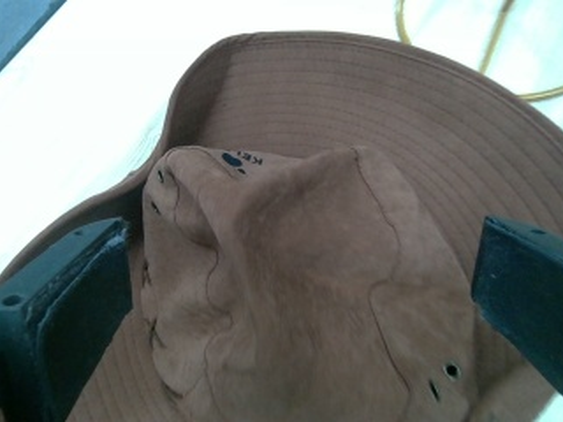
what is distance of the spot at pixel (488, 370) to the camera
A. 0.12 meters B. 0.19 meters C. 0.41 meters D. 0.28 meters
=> B.
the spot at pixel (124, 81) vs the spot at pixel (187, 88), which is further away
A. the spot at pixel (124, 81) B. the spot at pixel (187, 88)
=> A.
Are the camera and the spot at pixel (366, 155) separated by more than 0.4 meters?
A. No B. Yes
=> A.
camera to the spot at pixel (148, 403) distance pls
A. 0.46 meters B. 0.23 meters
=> B.
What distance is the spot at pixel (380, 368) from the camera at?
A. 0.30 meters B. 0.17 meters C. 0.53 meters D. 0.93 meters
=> B.
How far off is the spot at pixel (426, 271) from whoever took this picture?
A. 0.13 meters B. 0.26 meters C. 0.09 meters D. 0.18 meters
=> D.
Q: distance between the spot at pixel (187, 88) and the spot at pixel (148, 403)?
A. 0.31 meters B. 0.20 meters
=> B.
